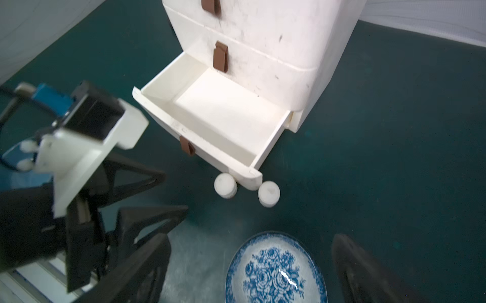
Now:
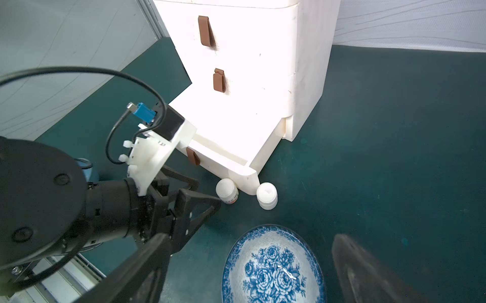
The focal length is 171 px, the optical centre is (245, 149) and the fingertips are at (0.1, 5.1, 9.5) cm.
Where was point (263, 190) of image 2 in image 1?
[266, 190]
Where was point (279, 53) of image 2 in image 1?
[304, 42]
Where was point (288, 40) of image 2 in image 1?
[320, 29]
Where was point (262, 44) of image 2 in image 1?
[283, 26]
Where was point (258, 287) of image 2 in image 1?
[258, 286]
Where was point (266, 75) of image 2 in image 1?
[282, 63]
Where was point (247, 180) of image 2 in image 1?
[251, 181]
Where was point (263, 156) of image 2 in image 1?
[266, 151]
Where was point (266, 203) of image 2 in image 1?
[268, 203]
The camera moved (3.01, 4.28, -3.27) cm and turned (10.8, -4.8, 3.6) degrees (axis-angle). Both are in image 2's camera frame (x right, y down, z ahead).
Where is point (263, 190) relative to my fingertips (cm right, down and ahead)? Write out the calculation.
In image 1: (266, 190)
Lens distortion: small
With the camera's turn undone = (266, 190) rotated by (-10.8, 4.8, -3.6) degrees = (287, 225)
Shift in y = 225 − 190 = 35 px
Pixels from centre = 225 − 149 = 76 px
Depth = (focal length × move down − pixels from centre × move ahead) / shift = (171 × 4.28 − 76 × (-3.27)) / 35 = (731.88 − (-248.52)) / 35 = 980.4 / 35 = 28.0 cm
Right of the camera ≈ 3.0 cm
Down from the camera ≈ 6.3 cm
From the fingertips = (right, down, depth) − fingertips = (3.0, 6.3, 28.0) − (0.1, 5.1, 9.5) = (2.9, 1.2, 18.5) cm
Between the fingers? no
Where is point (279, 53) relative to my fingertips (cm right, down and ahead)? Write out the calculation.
In image 1: (304, 42)
Lens distortion: small
With the camera's turn undone = (304, 42) rotated by (-10.8, 4.8, -3.6) degrees = (309, 77)
Shift in x = 309 − 279 = 30 px
Pixels from centre = 309 − 245 = 64 px
Depth = (focal length × move right − pixels from centre × move ahead) / shift = (171 × 3.01 − 64 × (-3.27)) / 30 = (514.71 − (-209.28)) / 30 = 723.99 / 30 = 24.1 cm
Right of the camera ≈ 4.8 cm
Down from the camera ≈ -12.6 cm
From the fingertips = (right, down, depth) − fingertips = (4.8, -12.6, 24.1) − (0.1, 5.1, 9.5) = (4.7, -17.7, 14.6) cm
Between the fingers? no
